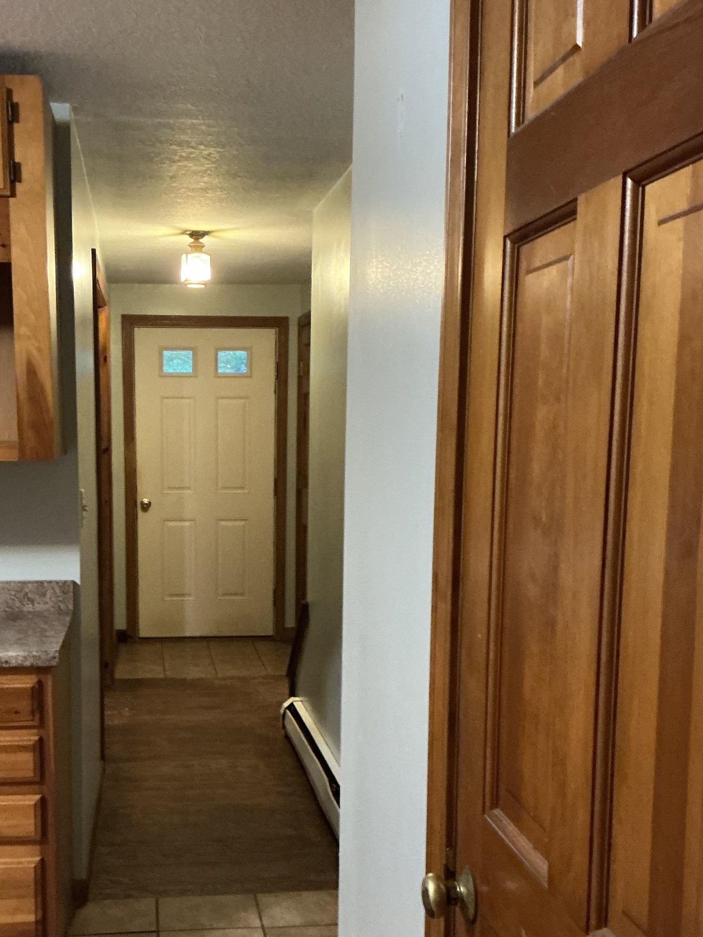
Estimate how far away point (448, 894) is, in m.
1.232
